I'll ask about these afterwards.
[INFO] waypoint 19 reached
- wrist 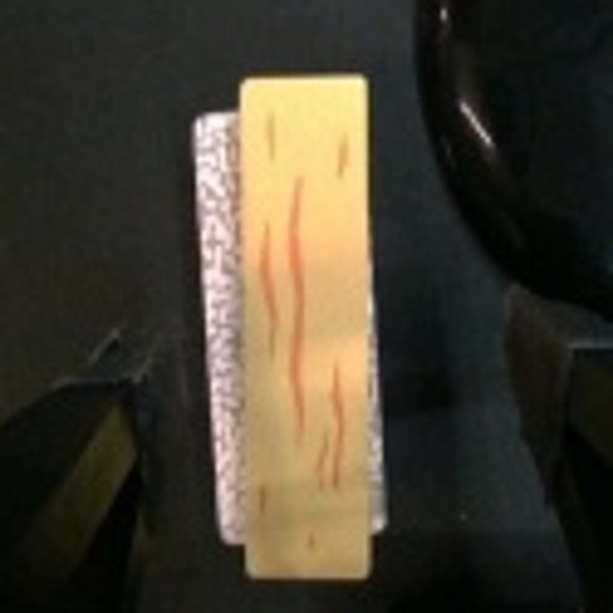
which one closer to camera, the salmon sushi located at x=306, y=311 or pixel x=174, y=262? salmon sushi located at x=306, y=311
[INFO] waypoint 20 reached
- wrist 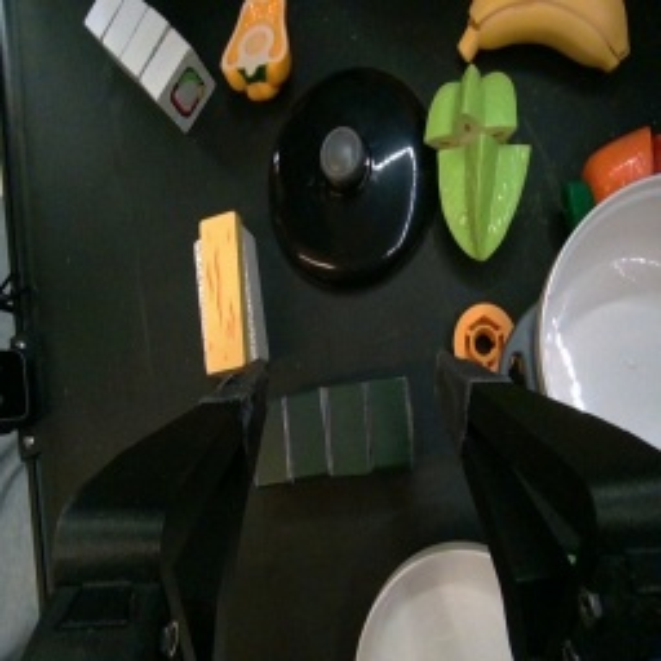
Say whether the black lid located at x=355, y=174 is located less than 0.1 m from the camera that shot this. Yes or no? no
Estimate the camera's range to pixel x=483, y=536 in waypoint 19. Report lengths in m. 0.194
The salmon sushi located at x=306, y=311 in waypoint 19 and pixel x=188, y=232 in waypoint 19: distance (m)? 0.048
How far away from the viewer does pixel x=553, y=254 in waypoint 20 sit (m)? 0.244
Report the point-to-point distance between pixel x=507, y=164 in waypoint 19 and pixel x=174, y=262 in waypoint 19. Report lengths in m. 0.084
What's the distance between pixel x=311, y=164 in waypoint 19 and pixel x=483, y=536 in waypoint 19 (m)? 0.085
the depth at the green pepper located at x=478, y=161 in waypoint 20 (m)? 0.221
